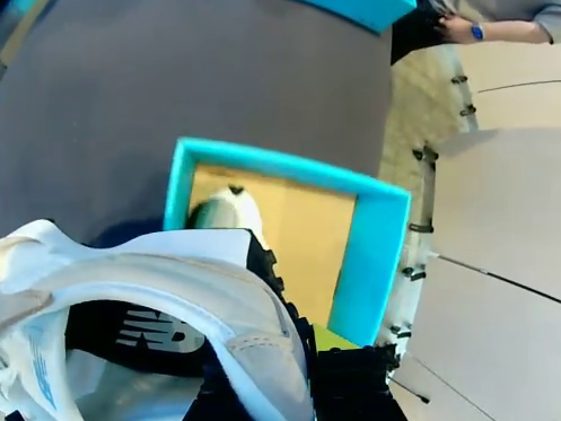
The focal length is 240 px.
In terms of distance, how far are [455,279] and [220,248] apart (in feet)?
5.040

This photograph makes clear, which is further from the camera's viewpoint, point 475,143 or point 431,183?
point 431,183

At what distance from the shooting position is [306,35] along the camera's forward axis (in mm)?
378

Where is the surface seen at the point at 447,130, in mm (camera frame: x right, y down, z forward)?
(1317, -695, 1496)

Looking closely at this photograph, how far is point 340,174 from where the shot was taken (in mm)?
266

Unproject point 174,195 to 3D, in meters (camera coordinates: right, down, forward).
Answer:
(-0.106, -0.017, 0.221)

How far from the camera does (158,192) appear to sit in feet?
1.120

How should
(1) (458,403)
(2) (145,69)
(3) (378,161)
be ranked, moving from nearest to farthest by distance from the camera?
(2) (145,69), (3) (378,161), (1) (458,403)

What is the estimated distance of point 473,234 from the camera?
1030 mm

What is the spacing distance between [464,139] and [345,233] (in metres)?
1.299

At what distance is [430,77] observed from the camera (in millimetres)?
1417

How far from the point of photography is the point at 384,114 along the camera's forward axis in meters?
0.437

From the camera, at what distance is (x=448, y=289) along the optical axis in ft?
3.820

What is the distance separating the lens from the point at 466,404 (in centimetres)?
72.4

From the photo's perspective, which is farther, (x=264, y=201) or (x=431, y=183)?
(x=431, y=183)

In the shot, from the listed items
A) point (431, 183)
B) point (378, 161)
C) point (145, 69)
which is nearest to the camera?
point (145, 69)

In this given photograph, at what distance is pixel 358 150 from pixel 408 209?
0.570 feet

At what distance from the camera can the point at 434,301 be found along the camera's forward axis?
127.2cm

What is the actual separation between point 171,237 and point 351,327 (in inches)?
13.93

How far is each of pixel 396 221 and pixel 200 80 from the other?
1.253ft

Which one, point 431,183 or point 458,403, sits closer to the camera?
point 458,403

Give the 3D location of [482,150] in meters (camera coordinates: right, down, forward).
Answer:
(1.134, -0.389, 0.965)

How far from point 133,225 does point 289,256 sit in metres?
0.270
